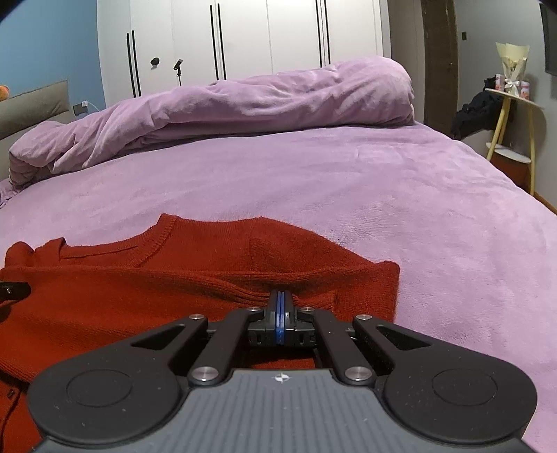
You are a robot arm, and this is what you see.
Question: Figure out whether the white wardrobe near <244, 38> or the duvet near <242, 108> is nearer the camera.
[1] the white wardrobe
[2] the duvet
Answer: 2

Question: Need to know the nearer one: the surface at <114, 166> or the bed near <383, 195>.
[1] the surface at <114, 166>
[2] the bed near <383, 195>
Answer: 2

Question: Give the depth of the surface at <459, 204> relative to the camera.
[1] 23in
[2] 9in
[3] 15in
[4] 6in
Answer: 2

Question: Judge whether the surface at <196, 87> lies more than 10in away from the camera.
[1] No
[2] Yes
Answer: 2

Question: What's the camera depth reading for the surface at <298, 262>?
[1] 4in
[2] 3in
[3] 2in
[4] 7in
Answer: 4

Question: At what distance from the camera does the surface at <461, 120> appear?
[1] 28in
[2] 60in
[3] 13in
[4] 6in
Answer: 2

